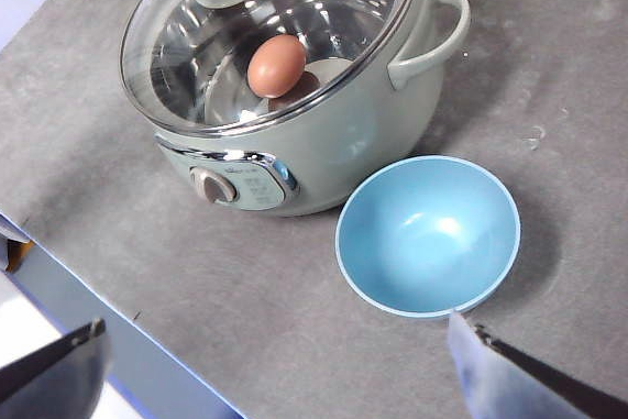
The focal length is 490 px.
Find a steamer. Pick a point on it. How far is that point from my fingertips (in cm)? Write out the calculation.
Where the fingertips would meet: pixel (284, 332), depth ≈ 13.4 cm
Steamer: pixel (308, 151), depth ≈ 34.6 cm
Forward = object depth - fingertip depth = 34.6 - 13.4 = 21.2 cm
Right of the fingertips ≈ 1.7 cm
Down from the fingertips ≈ -8.6 cm
Distance = √(forward² + right² + down²) = √(21.2² + 1.7² + (-8.6)²) = 22.9 cm
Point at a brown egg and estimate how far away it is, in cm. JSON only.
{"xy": [276, 64], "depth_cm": 42.1}
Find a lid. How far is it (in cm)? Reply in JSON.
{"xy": [189, 62], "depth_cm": 45.6}
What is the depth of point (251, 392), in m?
0.394
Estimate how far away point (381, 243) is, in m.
0.387
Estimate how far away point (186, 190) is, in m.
0.511
